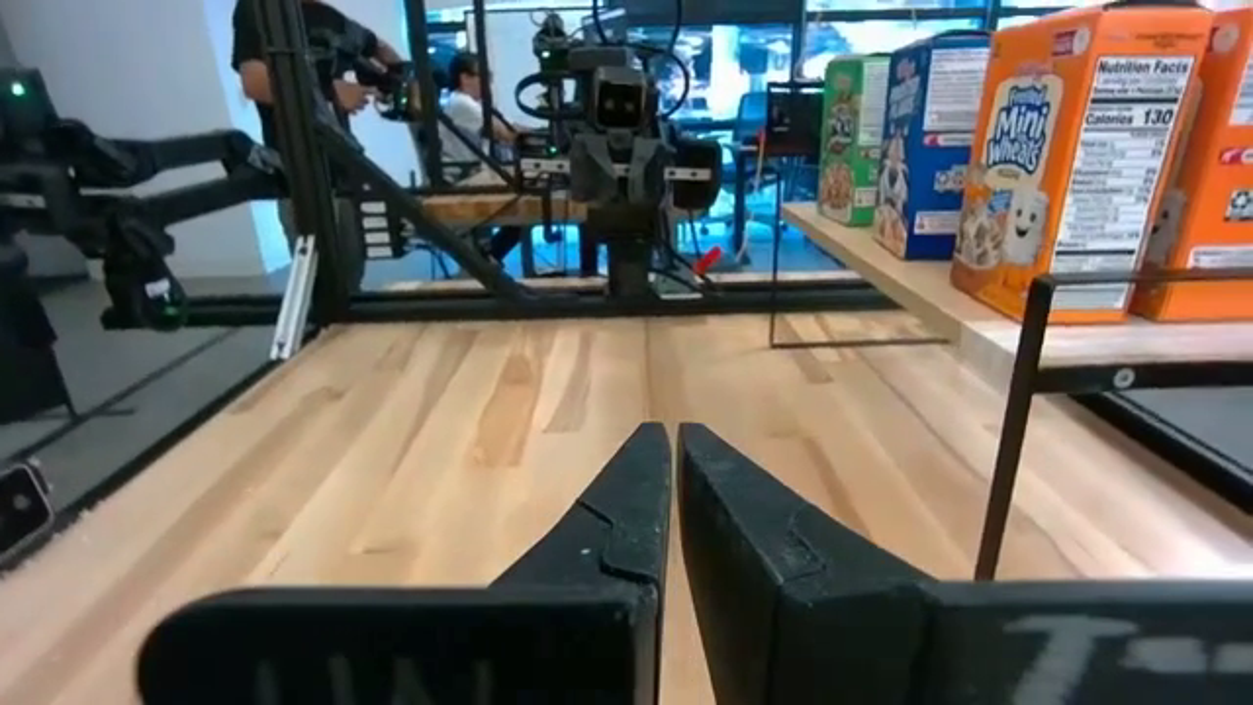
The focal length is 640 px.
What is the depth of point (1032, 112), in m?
0.26
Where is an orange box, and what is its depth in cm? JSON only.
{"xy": [1089, 87], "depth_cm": 23.2}
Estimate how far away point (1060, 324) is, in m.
0.27
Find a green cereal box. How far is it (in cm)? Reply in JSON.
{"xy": [854, 100], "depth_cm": 46.2}
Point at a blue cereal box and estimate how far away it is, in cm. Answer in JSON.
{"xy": [936, 67], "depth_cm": 34.1}
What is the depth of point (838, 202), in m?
0.50
